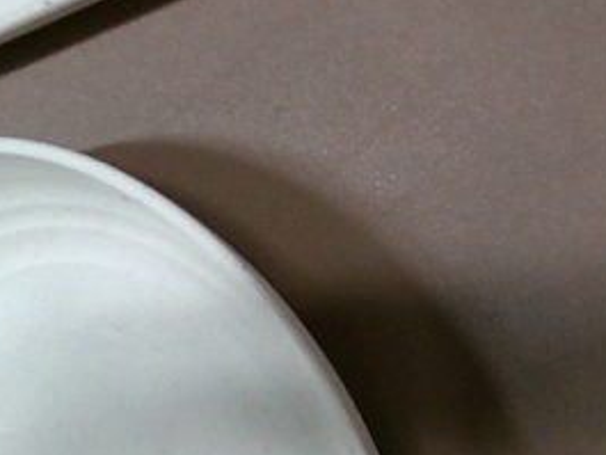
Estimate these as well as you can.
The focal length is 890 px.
- How much distance separates the camera from the plate at (67,314)?
- 198 mm
- I'm trying to figure out if the spot at (474,145) or the spot at (24,284) is closer to the camera. Which?
- The spot at (474,145)
- How far back from the lens is the spot at (92,424)?
- 197 mm
- dist the spot at (417,168) to the plate at (67,314)?
- 84 mm
- quick check: the spot at (465,67) or the spot at (28,446) closer to cam?
- The spot at (465,67)
